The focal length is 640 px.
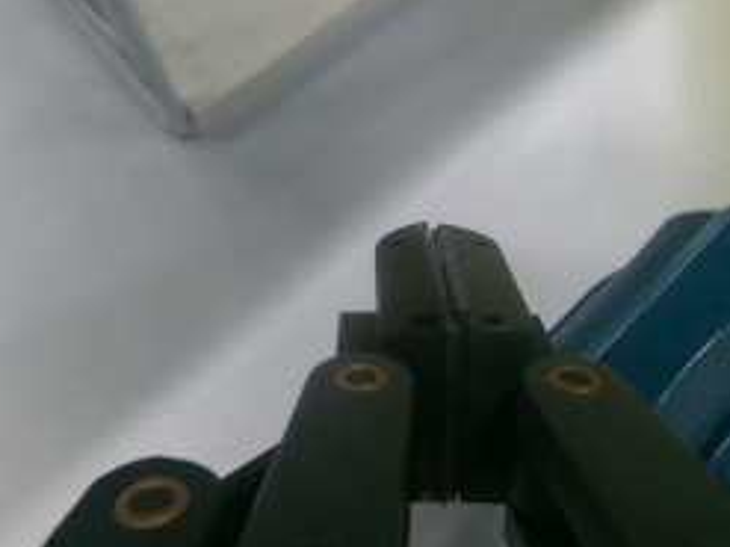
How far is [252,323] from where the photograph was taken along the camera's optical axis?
0.527 feet

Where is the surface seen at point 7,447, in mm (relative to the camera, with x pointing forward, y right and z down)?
(151, -83, 41)

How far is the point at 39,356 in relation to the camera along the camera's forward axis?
155 mm

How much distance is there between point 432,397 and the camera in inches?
3.41

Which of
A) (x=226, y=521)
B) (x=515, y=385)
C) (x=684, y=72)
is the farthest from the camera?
(x=684, y=72)

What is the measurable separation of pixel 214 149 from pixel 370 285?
0.177ft

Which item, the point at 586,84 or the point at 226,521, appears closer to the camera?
the point at 226,521

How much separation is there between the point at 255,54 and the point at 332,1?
0.080 ft

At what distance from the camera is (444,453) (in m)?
0.09

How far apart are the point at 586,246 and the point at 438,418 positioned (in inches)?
3.99

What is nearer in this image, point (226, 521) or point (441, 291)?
point (226, 521)

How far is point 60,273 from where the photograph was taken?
0.524 feet

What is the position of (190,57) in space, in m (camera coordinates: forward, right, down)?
(0.159, -0.042, -0.052)

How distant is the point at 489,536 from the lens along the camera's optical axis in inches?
6.06

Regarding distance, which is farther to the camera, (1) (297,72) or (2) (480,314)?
(1) (297,72)

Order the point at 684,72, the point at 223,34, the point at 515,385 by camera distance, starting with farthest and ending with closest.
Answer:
1. the point at 684,72
2. the point at 223,34
3. the point at 515,385

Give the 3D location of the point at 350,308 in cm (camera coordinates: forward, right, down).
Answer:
(16.3, -0.4, 0.9)

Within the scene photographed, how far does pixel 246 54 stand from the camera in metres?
0.16

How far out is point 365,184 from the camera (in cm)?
17.0

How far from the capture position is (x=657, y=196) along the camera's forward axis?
17.6cm

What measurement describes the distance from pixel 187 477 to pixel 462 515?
0.350 feet

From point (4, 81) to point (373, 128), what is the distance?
95mm

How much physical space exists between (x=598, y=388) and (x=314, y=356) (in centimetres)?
9.4
